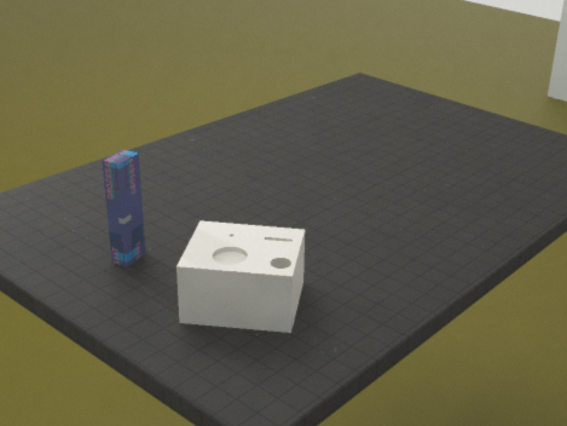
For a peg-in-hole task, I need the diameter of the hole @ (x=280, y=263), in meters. 0.026
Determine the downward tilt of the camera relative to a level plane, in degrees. 28
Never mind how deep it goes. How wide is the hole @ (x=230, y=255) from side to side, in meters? 0.042
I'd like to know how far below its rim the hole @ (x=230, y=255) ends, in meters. 0.007
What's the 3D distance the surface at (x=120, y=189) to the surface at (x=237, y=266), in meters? 0.203
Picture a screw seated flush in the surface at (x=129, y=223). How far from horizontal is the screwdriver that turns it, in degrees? 0
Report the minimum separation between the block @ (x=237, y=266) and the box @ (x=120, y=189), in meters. 0.095
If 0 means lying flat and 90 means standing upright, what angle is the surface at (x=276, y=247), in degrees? 2
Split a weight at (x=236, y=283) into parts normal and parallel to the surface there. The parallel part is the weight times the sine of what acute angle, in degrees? 90
